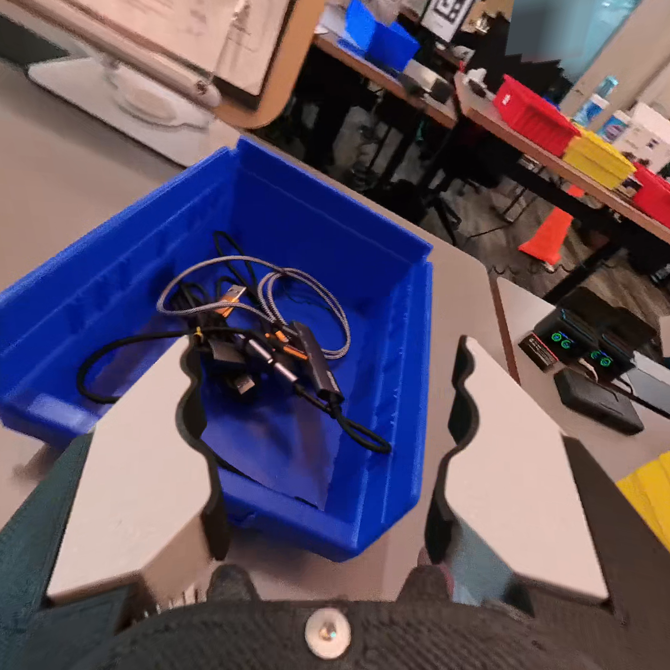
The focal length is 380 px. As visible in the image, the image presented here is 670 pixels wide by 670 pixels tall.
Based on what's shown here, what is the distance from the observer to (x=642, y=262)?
4.318 meters

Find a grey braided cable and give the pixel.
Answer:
(313,282)

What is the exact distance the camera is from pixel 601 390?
548mm

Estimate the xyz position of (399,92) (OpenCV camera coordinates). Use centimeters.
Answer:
(23.5, -87.1, 146.8)

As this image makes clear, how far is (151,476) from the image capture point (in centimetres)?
7.3

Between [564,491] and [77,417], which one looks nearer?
[564,491]

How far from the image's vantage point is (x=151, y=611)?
59 millimetres

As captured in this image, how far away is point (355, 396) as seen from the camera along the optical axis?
0.336 metres

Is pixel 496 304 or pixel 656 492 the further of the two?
pixel 496 304

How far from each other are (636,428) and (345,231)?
1.597 feet

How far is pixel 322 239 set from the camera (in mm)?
407

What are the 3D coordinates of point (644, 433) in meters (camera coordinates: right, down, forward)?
(0.455, 0.147, 0.560)

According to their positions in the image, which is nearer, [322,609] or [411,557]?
[322,609]

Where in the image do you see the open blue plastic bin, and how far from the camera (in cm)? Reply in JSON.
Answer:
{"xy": [94, 305], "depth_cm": 22.8}

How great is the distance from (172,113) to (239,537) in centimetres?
54.6

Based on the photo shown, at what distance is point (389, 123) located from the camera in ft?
5.268

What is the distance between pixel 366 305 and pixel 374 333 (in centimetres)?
5.5

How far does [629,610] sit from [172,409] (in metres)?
0.093

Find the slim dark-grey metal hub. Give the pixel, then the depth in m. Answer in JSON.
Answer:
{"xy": [316, 367], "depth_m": 0.277}

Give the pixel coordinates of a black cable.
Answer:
(82, 376)

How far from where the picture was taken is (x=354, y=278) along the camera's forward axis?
0.425 metres
